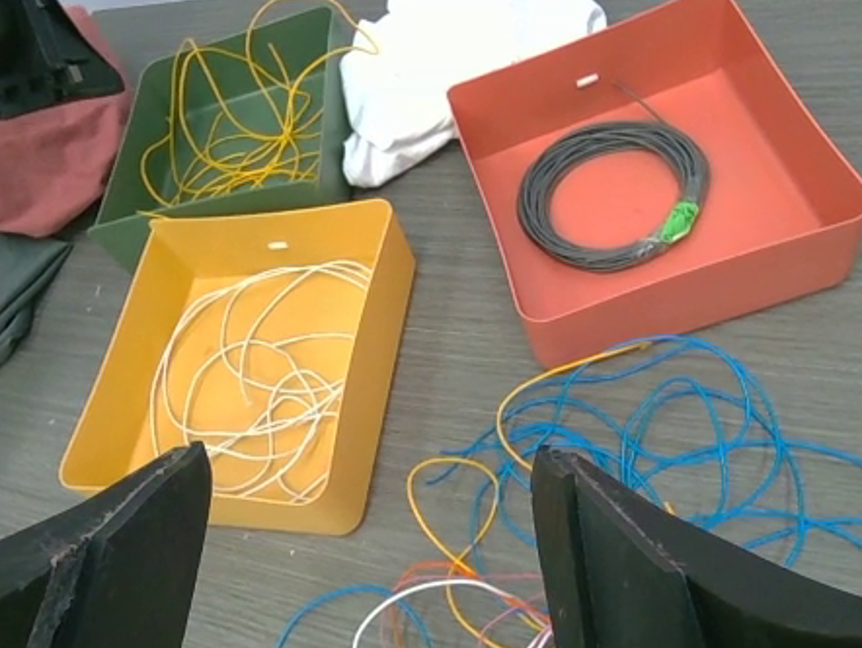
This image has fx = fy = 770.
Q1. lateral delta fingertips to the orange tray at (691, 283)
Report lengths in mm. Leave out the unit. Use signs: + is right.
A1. +159

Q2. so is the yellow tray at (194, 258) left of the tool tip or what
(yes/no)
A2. yes

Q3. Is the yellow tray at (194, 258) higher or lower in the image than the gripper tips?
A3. higher

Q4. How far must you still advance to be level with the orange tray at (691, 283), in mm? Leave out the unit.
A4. 207

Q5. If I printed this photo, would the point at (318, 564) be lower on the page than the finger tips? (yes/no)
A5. yes

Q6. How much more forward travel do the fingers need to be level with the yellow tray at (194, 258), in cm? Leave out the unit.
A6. 34.5

